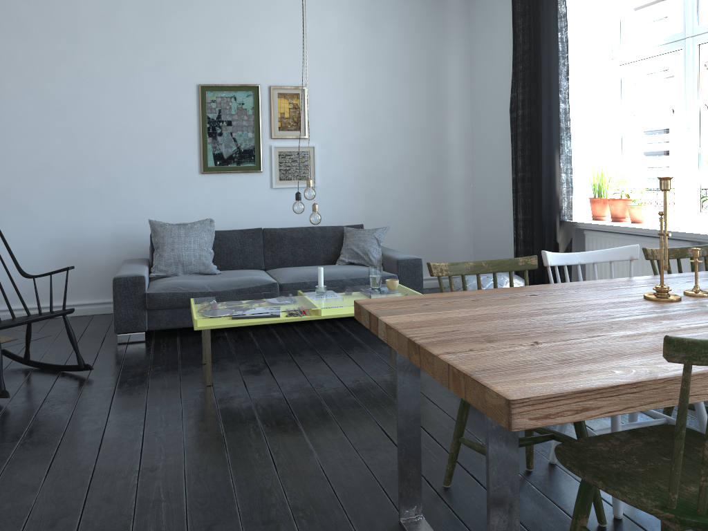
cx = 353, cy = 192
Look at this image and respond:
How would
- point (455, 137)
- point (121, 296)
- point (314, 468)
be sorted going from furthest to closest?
point (455, 137) > point (121, 296) > point (314, 468)

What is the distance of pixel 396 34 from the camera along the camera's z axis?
6.10 meters

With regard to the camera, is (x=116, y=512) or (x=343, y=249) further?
(x=343, y=249)

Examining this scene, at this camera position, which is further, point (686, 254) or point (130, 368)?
point (130, 368)

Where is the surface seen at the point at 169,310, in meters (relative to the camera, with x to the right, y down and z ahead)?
(-1.34, 0.85, 4.40)

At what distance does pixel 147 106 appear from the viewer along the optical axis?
5430 mm

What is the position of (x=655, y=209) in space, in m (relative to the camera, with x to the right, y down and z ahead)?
(2.28, 0.12, 4.60)

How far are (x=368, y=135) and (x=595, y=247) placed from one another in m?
2.42

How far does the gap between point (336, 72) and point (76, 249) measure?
2859 millimetres

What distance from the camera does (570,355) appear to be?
55.7 inches

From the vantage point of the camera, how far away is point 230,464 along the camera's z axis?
2.44 meters

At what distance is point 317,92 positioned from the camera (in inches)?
231

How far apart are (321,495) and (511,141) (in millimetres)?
3828

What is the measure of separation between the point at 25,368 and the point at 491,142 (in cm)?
432

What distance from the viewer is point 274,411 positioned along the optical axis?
300 centimetres

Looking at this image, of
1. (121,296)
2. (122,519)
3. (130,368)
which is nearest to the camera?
(122,519)

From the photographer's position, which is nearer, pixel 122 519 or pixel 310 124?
pixel 122 519

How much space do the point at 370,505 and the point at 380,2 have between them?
194 inches

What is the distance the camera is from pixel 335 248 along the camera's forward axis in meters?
5.49

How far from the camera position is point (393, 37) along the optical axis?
6.09 metres

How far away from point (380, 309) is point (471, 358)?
58cm

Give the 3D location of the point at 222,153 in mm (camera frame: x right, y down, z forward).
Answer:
(-1216, -367, 5620)

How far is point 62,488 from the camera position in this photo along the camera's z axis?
89.8 inches
